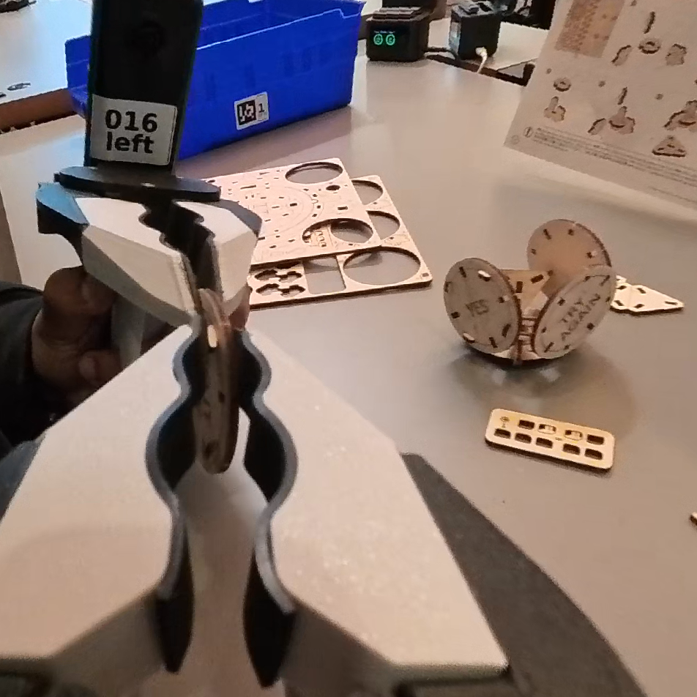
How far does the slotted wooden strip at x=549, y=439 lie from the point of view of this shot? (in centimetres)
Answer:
It's about 31.0cm away.
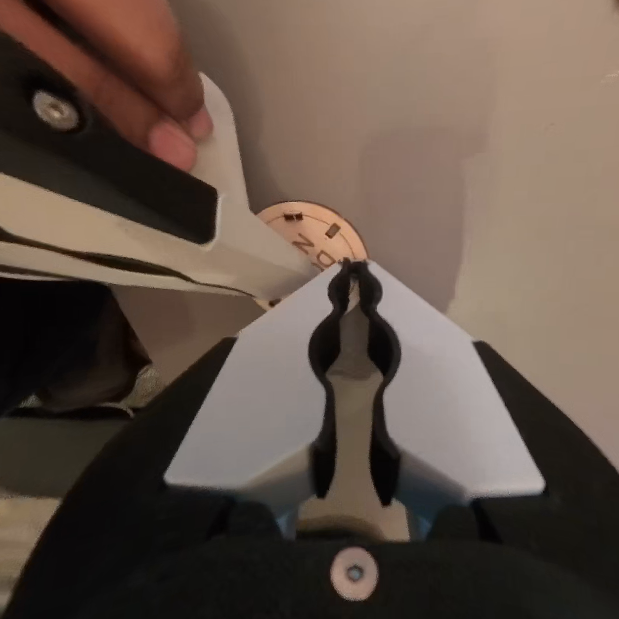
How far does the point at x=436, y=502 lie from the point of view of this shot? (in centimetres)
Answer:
It's about 6.7cm away.
